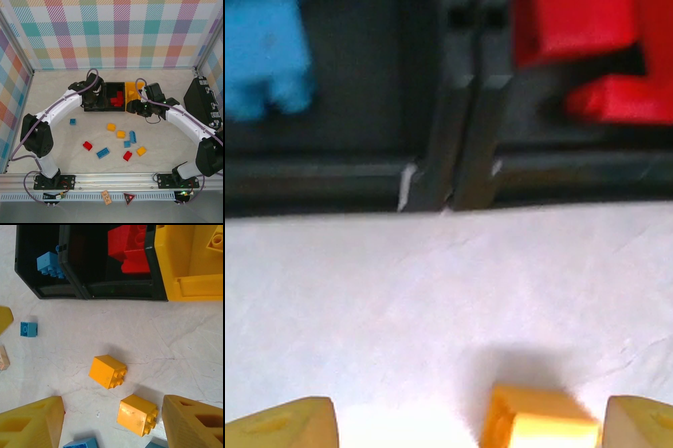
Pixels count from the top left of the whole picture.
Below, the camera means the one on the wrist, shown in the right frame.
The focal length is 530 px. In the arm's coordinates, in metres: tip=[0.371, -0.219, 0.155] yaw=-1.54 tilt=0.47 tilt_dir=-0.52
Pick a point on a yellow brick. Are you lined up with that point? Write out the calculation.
Yellow brick: at (541, 440)
Spot straight below the gripper: (384, 293)
Error right in the image ~ 0.058 m
Error up in the image ~ -0.057 m
Image right, in the arm's axes = (cos(yaw), sin(yaw)) = (cos(-1.54), sin(-1.54)) = (0.031, -1.000)
Image up, in the arm's axes = (-sin(yaw), cos(yaw)) = (1.000, 0.031)
Move = error right * image right + error up * image up = 0.058 * (0.031, -1.000) + (-0.057) * (1.000, 0.031) = (-0.055, -0.060) m
Goal = tip + move = (0.371, -0.219) + (-0.055, -0.060) = (0.316, -0.279) m
Distance to move = sqrt((-0.055)**2 + (-0.060)**2) = 0.081 m
Lined up (within 0.02 m)? 0.081 >= 0.02, so no
